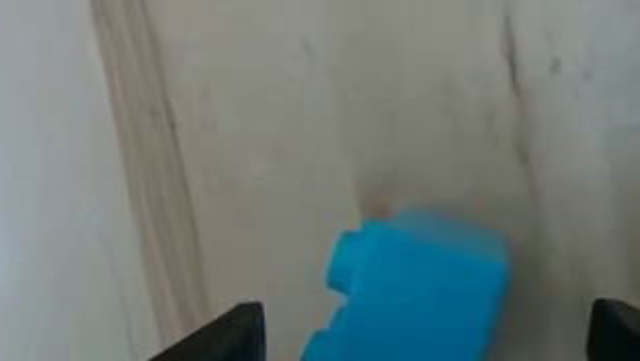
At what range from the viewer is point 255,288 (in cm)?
12.6

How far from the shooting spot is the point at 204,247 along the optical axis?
129 millimetres

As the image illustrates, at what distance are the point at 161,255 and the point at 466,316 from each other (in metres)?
0.067

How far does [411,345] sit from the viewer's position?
0.088 metres

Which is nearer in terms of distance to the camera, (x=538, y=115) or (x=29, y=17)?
(x=538, y=115)

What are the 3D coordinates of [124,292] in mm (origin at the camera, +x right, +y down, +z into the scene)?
(-38, 22, 133)

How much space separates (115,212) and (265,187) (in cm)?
3.1

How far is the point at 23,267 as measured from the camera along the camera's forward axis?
0.138 m

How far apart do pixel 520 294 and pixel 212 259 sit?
0.189ft

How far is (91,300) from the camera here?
13.5cm

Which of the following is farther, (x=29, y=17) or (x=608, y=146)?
(x=29, y=17)

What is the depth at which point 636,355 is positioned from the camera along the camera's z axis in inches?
3.36

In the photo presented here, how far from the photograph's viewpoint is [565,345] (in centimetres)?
11.3

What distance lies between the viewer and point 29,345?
139mm

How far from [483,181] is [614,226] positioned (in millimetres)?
24

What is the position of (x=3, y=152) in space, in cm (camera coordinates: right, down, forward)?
(-6.3, -0.5, 13.9)
